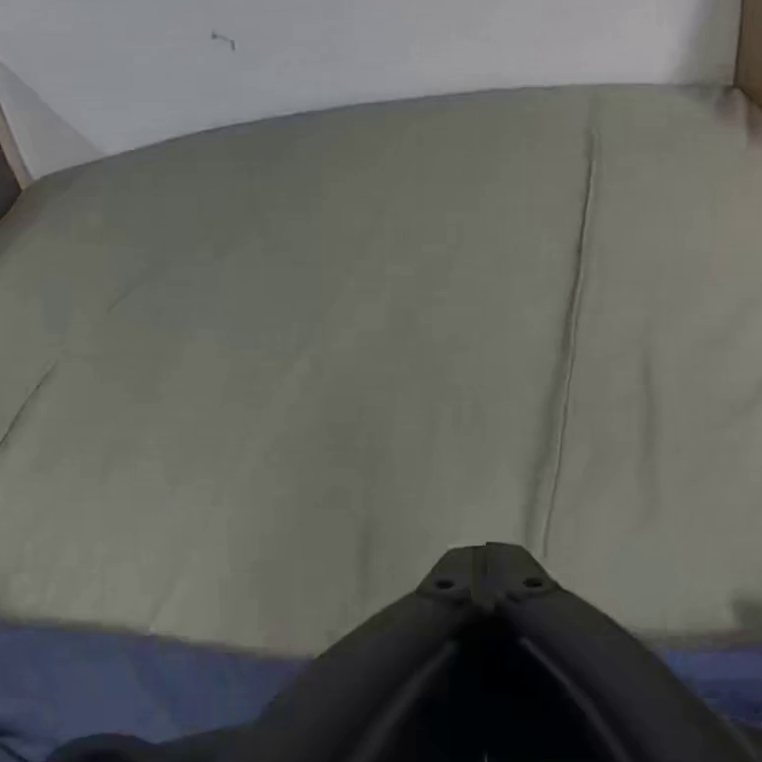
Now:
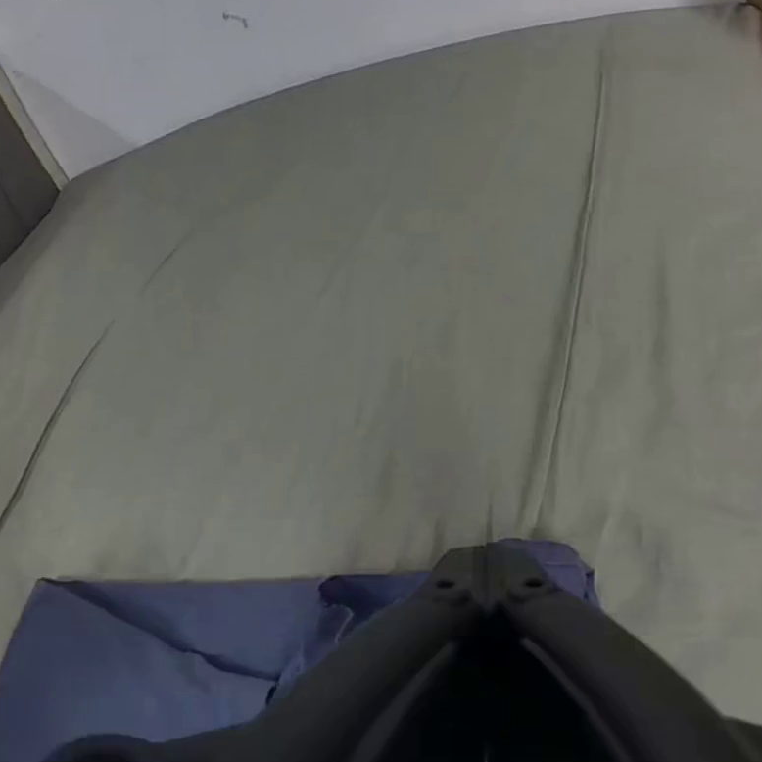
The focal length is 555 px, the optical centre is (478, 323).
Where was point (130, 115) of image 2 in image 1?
[104, 122]
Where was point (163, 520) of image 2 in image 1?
[122, 576]
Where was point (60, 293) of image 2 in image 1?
[15, 303]
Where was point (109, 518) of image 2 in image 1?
[61, 566]
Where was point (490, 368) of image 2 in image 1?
[478, 450]
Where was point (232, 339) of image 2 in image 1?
[202, 386]
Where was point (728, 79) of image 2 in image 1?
[715, 166]
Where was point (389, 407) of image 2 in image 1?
[372, 482]
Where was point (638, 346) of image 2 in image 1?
[627, 438]
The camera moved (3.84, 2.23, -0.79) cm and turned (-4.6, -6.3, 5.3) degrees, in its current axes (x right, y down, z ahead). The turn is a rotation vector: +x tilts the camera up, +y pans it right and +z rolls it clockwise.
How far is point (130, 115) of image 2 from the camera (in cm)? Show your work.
Match in image 1: (104, 122)
Lens distortion: too large to triangulate
Estimated depth ≈ 98.0 cm
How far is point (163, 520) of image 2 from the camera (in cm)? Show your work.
Match in image 1: (122, 576)
Lens distortion: too large to triangulate
Estimated depth ≈ 34.0 cm
